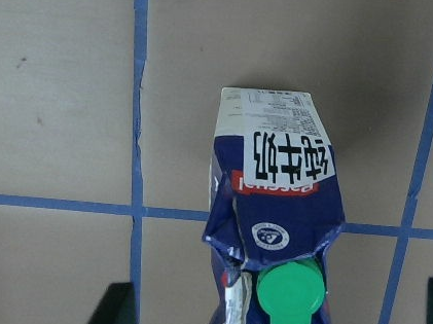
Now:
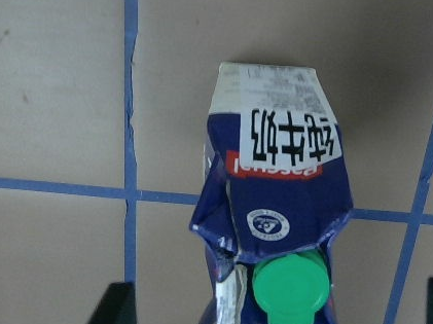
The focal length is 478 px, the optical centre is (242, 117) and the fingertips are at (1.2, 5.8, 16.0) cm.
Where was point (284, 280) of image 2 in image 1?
[284, 286]
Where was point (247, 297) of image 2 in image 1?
[252, 301]
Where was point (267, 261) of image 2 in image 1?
[270, 268]
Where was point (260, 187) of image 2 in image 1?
[263, 203]
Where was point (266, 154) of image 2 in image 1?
[268, 173]
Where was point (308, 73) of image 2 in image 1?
[303, 97]
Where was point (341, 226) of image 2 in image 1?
[335, 237]
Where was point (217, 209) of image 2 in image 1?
[226, 222]
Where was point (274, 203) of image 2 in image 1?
[275, 217]
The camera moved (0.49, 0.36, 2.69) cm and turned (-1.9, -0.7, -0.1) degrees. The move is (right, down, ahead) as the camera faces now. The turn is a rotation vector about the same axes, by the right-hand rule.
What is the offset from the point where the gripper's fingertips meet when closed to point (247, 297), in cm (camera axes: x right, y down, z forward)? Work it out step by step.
Match in image 1: (252, 301)
Lens distortion: small
Corrected for the turn = (252, 301) rotated by (1.9, 0.7, 0.1) degrees = (257, 283)
Disparity in y = 283 − 297 = -14 px
Pixels from centre = 283 − 117 = 166 px
Depth = (focal length × move down − pixels from centre × move ahead) ÷ disparity = (478 × 0.36 − 166 × 2.69) ÷ (-14) = (172.08 − 446.54) ÷ (-14) = -274.46 ÷ (-14) = 19.6 cm
Right of the camera = (x − centre x) × depth ÷ focal length = (247 − 242) × 19.6 ÷ 478 = 0.2 cm
Down from the camera = (y − centre y) × depth ÷ focal length = (297 − 117) × 19.6 ÷ 478 = 7.4 cm
From the fingertips = (right, down, depth) − fingertips = (0.2, 7.4, 19.6) − (1.2, 5.8, 16.0) = (-1.0, 1.6, 3.6) cm
Would the fingertips close on that exact spot? no
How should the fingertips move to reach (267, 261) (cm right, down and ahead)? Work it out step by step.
Match in image 1: (270, 268)
Lens distortion: small
Corrected for the turn = (270, 268) rotated by (1.9, 0.7, 0.1) degrees = (275, 251)
Disparity in y = 251 − 261 = -10 px
Pixels from centre = 251 − 117 = 134 px
Depth = (focal length × move down − pixels from centre × move ahead) ÷ disparity = (478 × 0.36 − 134 × 2.69) ÷ (-10) = (172.08 − 360.46) ÷ (-10) = -188.38 ÷ (-10) = 18.8 cm
Right of the camera = (x − centre x) × depth ÷ focal length = (267 − 242) × 18.8 ÷ 478 = 1.0 cm
Down from the camera = (y − centre y) × depth ÷ focal length = (261 − 117) × 18.8 ÷ 478 = 5.7 cm
From the fingertips = (right, down, depth) − fingertips = (1.0, 5.7, 18.8) − (1.2, 5.8, 16.0) = (-0.2, -0.1, 2.8) cm
Would the fingertips close on that exact spot? no
